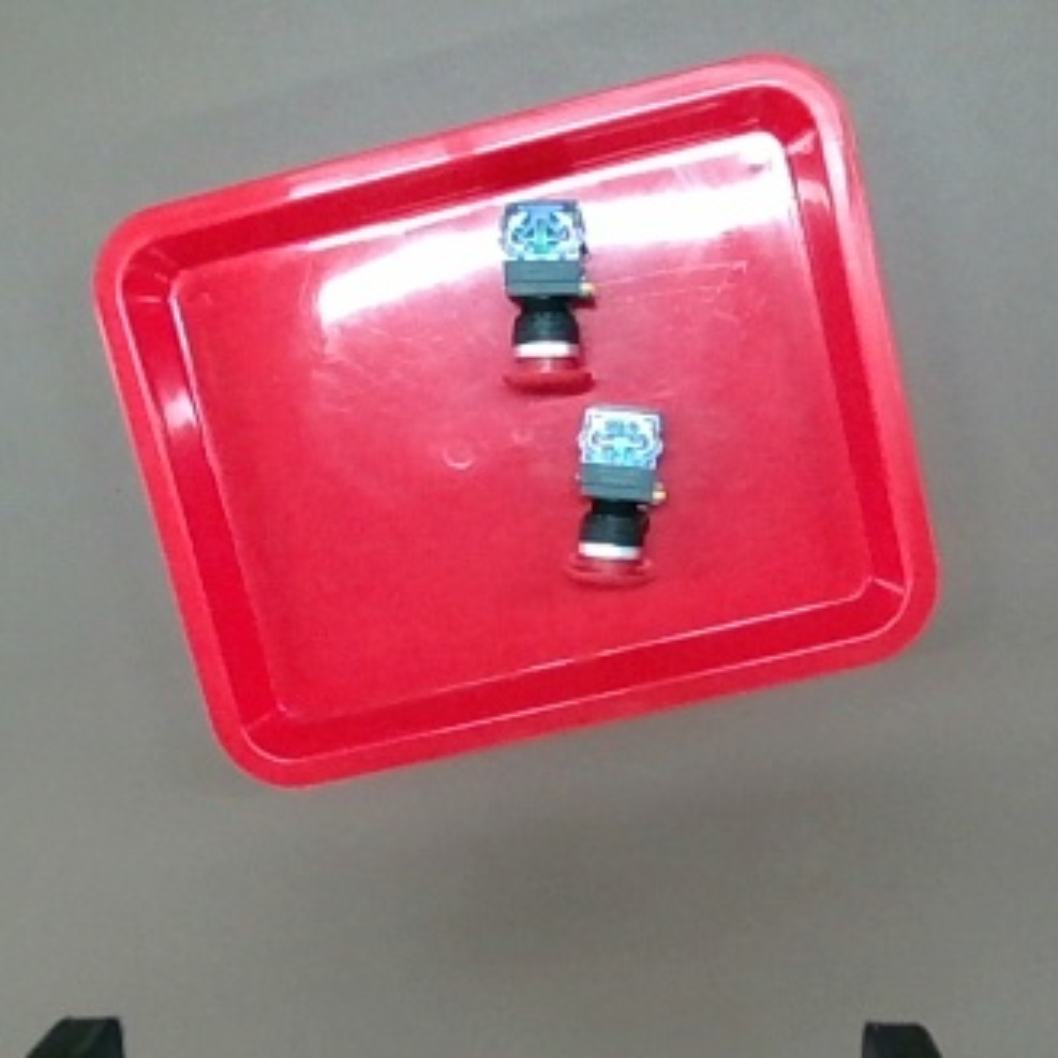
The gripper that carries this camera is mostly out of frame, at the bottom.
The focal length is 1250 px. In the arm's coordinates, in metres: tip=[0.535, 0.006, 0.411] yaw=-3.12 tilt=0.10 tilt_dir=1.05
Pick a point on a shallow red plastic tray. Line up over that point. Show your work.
Shallow red plastic tray: at (368, 509)
Spot straight below the gripper: (597, 568)
Gap right in the picture ~ -0.107 m
Gap up in the picture ~ 0.024 m
Picture right, in the arm's axes = (cos(yaw), sin(yaw)) = (cos(-3.12), sin(-3.12)) = (-1.000, -0.022)
Picture up, in the arm's axes = (-sin(yaw), cos(yaw)) = (0.022, -1.000)
Move = gap right * picture right + gap up * picture up = -0.107 * (-1.000, -0.022) + 0.024 * (0.022, -1.000) = (0.108, -0.022) m
Goal = tip + move = (0.535, 0.006) + (0.108, -0.022) = (0.643, -0.016) m
Length of the move = sqrt(0.108**2 + (-0.022)**2) = 0.110 m
Lined up to begin with (within 0.02 m)? 0.110 >= 0.02, so no
